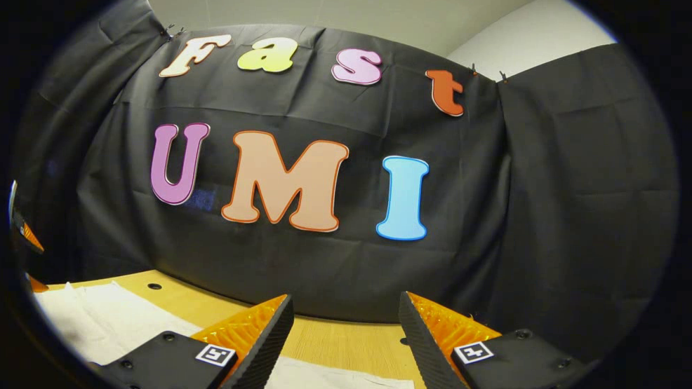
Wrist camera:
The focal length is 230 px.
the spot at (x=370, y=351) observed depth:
45.8 centimetres
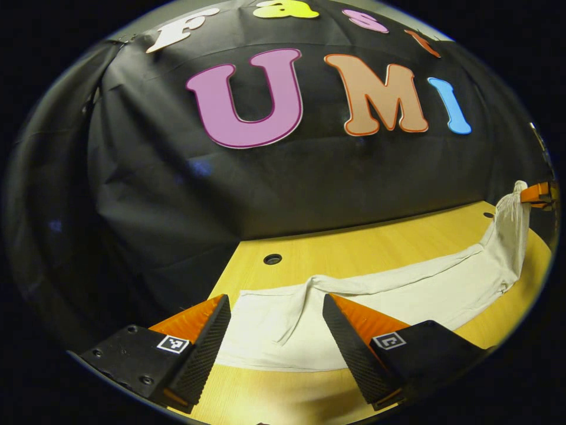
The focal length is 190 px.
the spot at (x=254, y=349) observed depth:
22.0 centimetres
